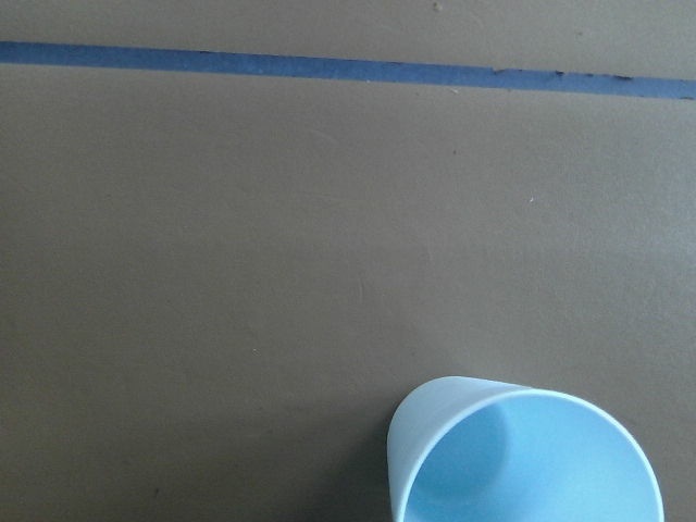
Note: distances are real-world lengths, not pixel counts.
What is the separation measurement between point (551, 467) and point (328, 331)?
0.104m

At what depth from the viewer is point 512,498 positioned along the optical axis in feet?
0.695

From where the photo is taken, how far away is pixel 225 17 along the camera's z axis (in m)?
0.230

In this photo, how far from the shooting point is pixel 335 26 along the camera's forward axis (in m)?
0.234

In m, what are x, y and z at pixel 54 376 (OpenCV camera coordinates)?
(-0.123, 0.047, 0.212)

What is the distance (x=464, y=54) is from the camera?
9.37 inches

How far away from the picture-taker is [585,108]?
0.240 m

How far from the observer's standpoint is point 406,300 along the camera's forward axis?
22.7 centimetres

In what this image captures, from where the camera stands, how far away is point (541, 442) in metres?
0.204

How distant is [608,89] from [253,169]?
17.3 cm

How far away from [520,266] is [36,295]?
21.2 cm

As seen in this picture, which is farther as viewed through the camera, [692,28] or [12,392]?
[692,28]

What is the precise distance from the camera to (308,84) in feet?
0.757

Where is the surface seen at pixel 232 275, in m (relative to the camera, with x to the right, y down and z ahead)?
(-0.051, 0.005, 0.221)

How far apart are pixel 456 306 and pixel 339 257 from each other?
0.057 meters

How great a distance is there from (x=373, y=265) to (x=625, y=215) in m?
0.122

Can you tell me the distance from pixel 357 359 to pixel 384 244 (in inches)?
2.07

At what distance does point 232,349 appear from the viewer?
8.61 inches

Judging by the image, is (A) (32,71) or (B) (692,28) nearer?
(A) (32,71)

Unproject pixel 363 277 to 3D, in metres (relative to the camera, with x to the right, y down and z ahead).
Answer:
(0.007, 0.006, 0.226)

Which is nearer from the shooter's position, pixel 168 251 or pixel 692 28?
pixel 168 251
